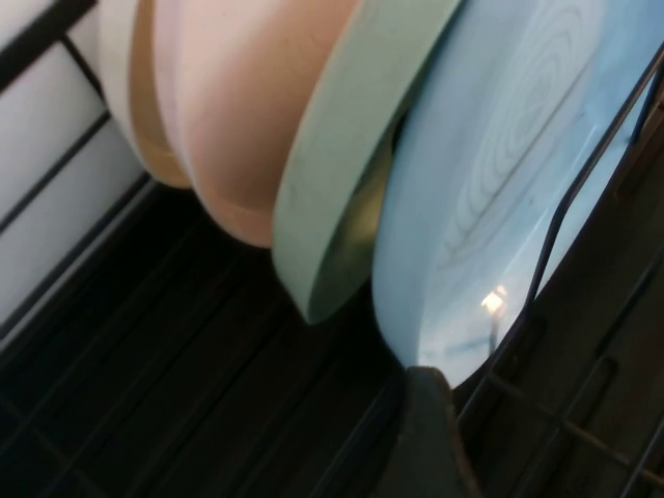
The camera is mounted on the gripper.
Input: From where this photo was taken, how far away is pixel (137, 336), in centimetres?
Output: 28.5
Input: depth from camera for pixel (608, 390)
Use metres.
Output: 0.257
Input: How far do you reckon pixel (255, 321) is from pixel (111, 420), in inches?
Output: 2.9
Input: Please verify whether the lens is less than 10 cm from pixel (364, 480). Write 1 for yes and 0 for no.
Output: 0
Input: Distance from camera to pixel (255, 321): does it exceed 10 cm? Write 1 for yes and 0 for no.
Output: 1
